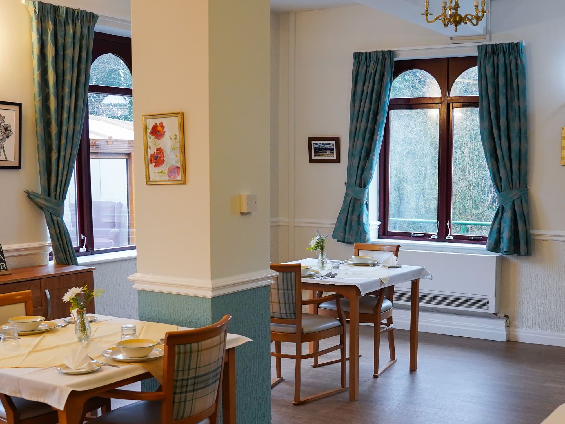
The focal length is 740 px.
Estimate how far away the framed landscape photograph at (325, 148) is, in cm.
770.3
